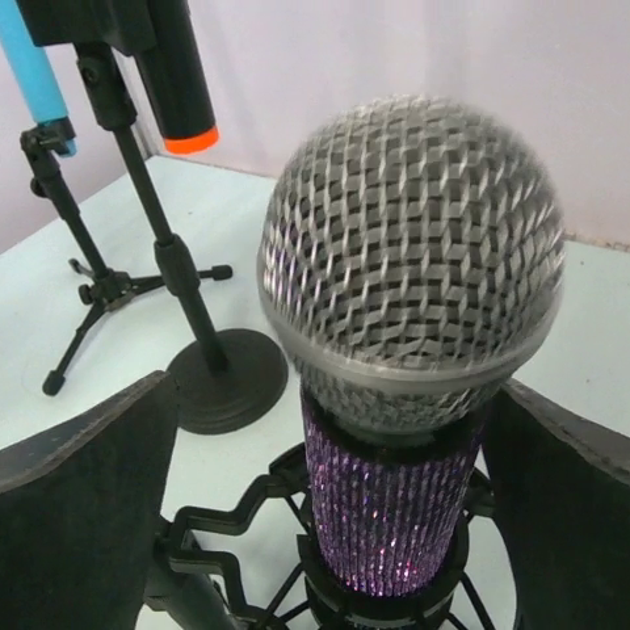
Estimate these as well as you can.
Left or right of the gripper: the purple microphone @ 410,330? Right.
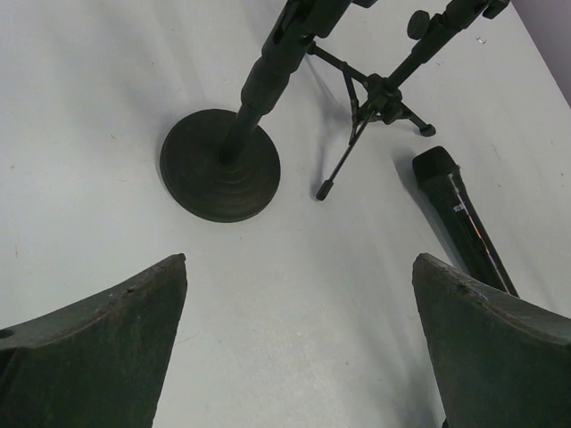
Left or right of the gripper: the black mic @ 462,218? Right.
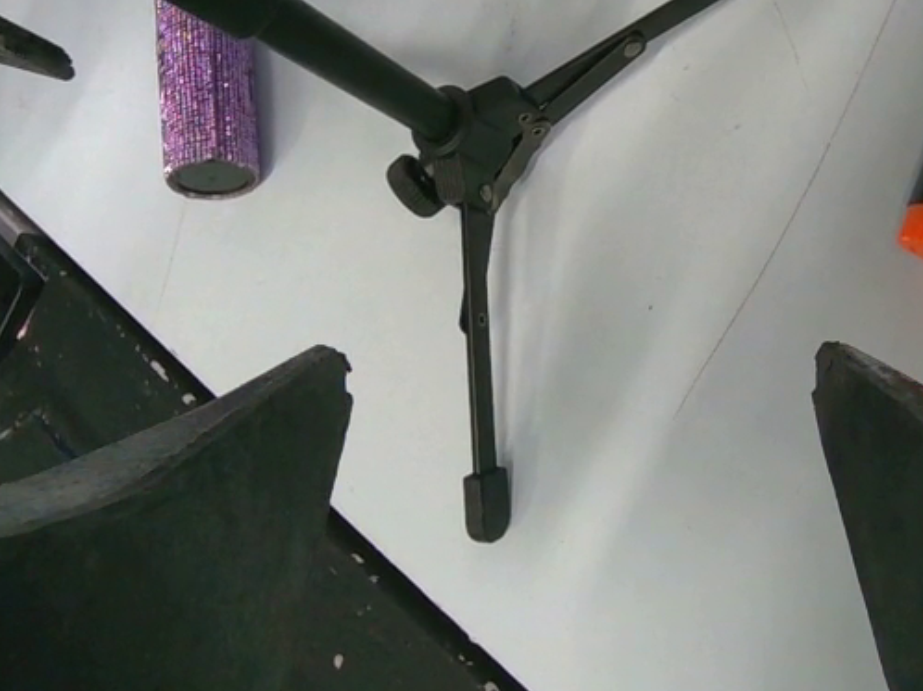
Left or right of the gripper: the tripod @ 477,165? Left.
